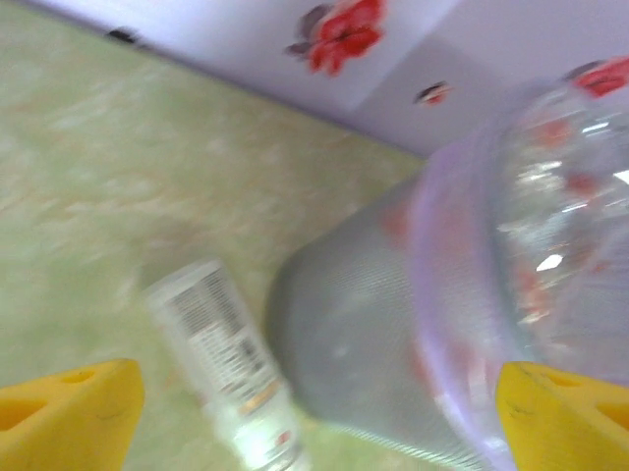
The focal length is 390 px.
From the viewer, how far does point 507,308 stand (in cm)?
15.4

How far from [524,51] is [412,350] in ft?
1.308

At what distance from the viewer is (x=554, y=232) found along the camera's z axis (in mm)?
325

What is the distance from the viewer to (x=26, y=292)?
0.969 feet

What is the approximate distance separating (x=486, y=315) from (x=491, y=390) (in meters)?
0.035

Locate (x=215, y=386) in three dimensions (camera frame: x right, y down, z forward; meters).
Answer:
(-0.076, 0.116, 0.295)

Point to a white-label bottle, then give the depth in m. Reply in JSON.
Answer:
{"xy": [231, 363], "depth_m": 0.298}

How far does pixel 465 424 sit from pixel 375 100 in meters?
0.422

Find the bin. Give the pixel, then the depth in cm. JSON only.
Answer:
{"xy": [354, 334], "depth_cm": 27.0}

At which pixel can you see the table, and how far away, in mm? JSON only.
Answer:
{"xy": [118, 167], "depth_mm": 360}

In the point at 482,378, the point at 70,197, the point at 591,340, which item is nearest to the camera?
the point at 482,378

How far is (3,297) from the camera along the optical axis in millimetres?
288

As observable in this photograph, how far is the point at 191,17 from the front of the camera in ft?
1.279

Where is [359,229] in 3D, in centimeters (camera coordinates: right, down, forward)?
(3.4, -0.5, 29.8)

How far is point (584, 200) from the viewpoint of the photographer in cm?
32.1

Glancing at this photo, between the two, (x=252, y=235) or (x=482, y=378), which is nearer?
(x=482, y=378)

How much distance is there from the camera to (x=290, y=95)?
497 millimetres

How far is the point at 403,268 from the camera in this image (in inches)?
9.13

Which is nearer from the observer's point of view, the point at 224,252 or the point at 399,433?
the point at 399,433

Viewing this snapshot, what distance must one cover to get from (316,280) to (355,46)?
27.4 cm
